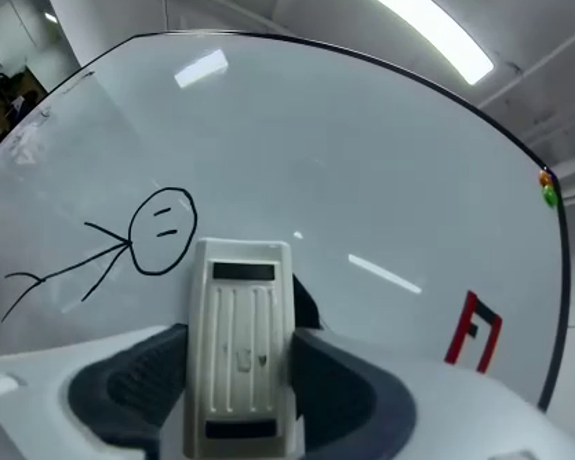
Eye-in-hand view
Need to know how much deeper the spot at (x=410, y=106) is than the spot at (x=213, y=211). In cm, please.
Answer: The additional distance from the camera to the spot at (x=410, y=106), beyond the spot at (x=213, y=211), is 8.7 centimeters.
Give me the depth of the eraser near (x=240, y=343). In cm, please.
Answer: From the viewpoint of this photo, the eraser near (x=240, y=343) is 8.8 centimeters away.
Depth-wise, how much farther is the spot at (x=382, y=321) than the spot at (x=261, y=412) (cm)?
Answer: The distance from the camera to the spot at (x=382, y=321) exceeds that to the spot at (x=261, y=412) by 6.0 centimeters.
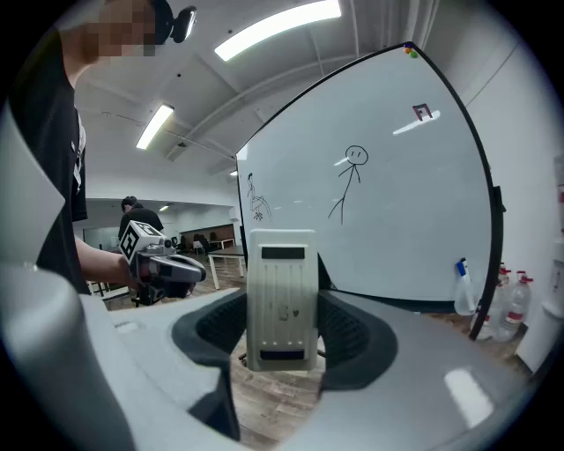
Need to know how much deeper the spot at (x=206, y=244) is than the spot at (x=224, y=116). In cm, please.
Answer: The additional distance from the camera to the spot at (x=206, y=244), beyond the spot at (x=224, y=116), is 280.8 centimeters.
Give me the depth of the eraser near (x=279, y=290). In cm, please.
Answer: From the viewpoint of this photo, the eraser near (x=279, y=290) is 9.1 centimeters away.
